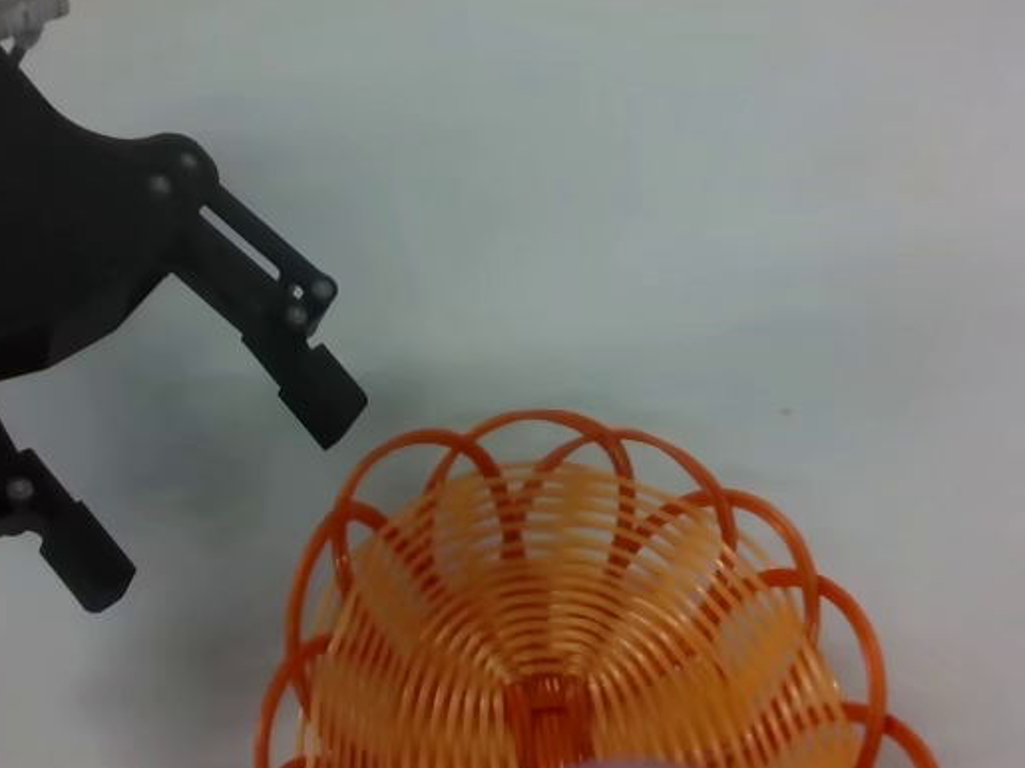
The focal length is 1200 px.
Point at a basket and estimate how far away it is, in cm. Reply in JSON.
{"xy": [554, 613], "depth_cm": 28.2}
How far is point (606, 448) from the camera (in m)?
0.282
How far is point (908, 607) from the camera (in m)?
0.293
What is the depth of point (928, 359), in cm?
34.2
